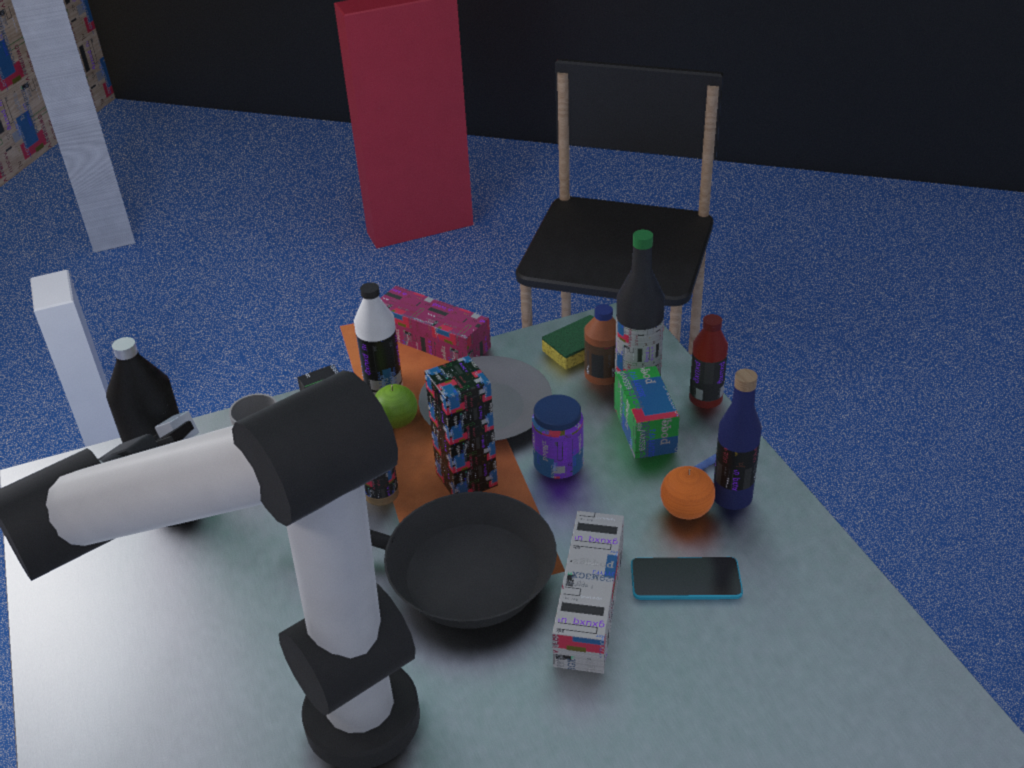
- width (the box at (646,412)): 0.09 m
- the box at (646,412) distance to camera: 1.72 m
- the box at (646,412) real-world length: 0.14 m
